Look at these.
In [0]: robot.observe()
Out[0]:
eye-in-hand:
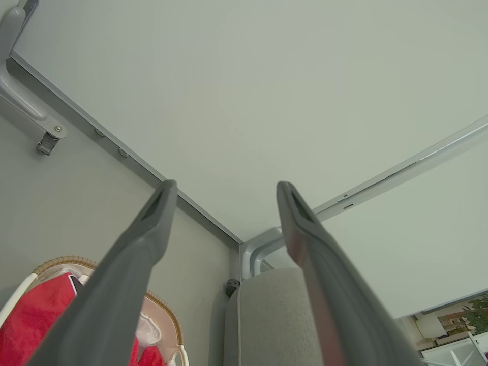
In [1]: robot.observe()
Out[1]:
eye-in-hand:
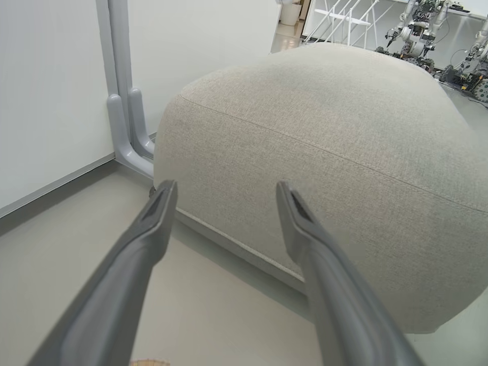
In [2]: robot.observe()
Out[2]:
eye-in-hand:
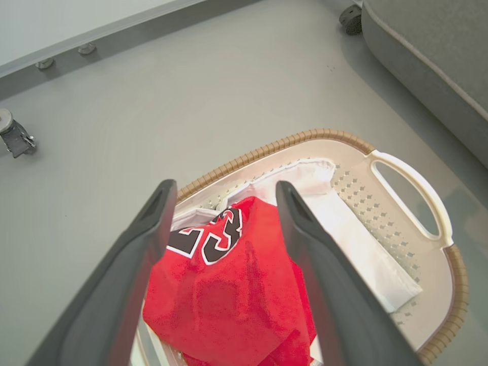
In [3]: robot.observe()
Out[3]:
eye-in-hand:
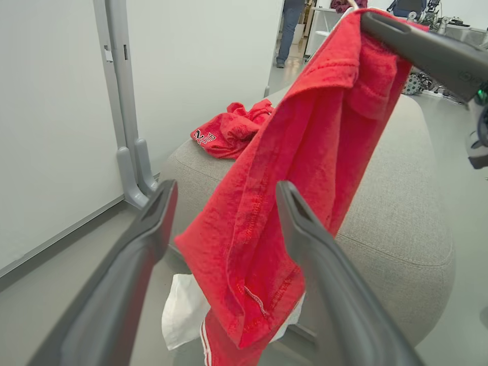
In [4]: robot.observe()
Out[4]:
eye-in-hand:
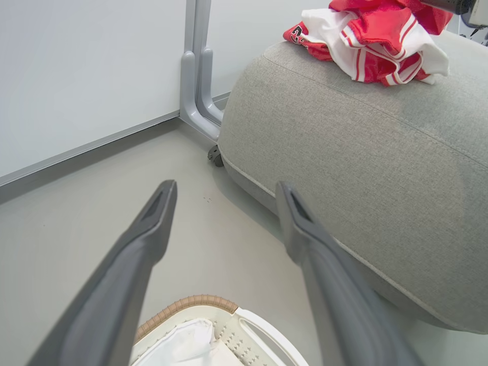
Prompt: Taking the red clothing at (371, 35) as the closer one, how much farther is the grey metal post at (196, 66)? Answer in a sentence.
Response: From the viewpoint, the grey metal post at (196, 66) is farther than the red clothing at (371, 35) by approximately 36.9 cm.

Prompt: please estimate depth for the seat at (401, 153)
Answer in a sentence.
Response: Measured from the camera, the seat at (401, 153) is 34.9 cm away.

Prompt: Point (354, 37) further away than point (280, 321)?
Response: No.

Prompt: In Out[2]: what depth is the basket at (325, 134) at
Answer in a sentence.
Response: Measured from the camera, the basket at (325, 134) is 30.9 cm away.

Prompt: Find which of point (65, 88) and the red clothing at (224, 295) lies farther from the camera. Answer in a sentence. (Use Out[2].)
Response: Given point (65, 88) and the red clothing at (224, 295), the farther one from the lens is point (65, 88).

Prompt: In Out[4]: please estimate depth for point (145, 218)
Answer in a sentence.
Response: Seen from the camera, point (145, 218) lies at a depth of 8.8 cm.

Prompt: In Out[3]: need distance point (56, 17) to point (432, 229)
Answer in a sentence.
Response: A string stretched from point (56, 17) to point (432, 229) would measure 79.5 cm.

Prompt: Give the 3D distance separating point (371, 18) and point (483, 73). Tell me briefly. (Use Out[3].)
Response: The distance from point (371, 18) to point (483, 73) is 7.4 cm.

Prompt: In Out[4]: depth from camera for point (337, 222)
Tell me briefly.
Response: Along the camera's viewing axis, point (337, 222) is 43.7 cm out.

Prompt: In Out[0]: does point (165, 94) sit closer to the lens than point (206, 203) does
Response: Yes.

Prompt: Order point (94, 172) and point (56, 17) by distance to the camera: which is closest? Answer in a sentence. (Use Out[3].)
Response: Of point (94, 172) and point (56, 17), nearest the camera position is point (56, 17).

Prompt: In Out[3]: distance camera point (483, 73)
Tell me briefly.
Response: The image puts point (483, 73) at a depth of 15.2 cm.

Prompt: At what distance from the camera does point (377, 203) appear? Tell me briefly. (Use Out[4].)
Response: The camera's distance to point (377, 203) comes out to 38.1 cm.

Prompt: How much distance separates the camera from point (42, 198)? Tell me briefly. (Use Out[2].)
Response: Measured from the camera, point (42, 198) is 41.6 cm away.

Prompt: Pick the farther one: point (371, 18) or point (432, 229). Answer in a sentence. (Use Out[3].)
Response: Comparing how far point (371, 18) and point (432, 229) are from the camera, the farther is point (432, 229).

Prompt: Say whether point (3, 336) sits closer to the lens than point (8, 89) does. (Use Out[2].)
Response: Yes.

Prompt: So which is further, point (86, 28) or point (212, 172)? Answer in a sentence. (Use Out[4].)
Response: Given point (86, 28) and point (212, 172), the farther one from the lens is point (212, 172).

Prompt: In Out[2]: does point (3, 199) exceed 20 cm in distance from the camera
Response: Yes.

